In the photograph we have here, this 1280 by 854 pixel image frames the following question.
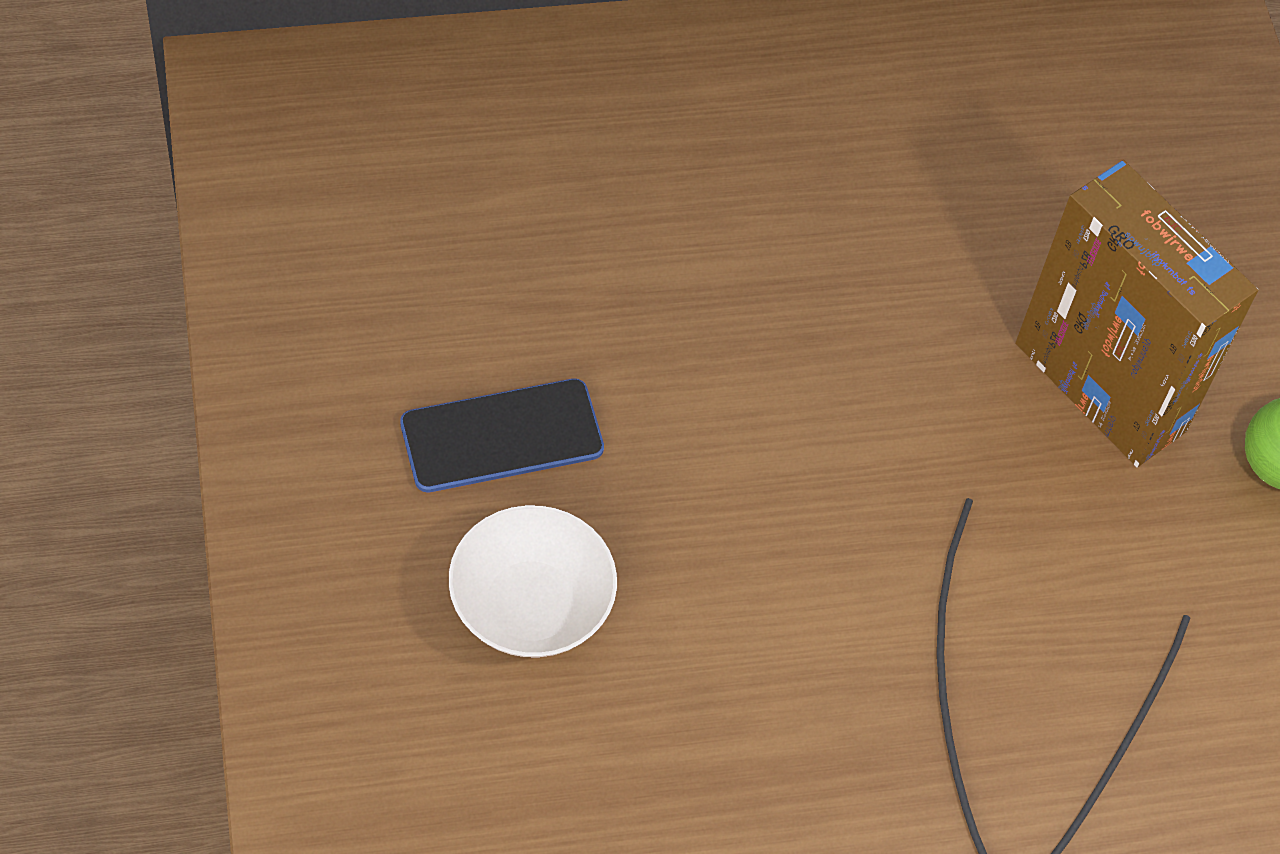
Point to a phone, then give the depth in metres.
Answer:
(501, 435), 2.117 metres

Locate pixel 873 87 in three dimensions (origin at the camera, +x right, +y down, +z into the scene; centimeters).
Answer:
(21.2, -30.8, 233.5)

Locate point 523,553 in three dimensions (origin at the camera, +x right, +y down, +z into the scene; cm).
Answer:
(-9.3, 10.1, 206.4)

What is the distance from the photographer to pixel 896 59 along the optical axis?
7.721 feet

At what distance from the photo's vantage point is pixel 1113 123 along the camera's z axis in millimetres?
2334

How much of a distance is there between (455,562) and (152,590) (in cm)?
97.4

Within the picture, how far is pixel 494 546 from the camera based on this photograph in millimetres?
2054

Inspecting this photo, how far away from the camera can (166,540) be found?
2.934 metres

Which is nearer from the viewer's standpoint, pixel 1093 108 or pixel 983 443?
pixel 983 443

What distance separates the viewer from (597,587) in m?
2.040

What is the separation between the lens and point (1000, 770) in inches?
79.05

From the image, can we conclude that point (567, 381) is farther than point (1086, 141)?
No

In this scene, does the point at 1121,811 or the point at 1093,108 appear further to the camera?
the point at 1093,108

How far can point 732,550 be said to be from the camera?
208.8cm

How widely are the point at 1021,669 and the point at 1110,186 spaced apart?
38.9 cm

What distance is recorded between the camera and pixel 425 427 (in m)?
2.116

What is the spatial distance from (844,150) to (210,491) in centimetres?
64.5

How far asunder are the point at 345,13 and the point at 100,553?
864mm
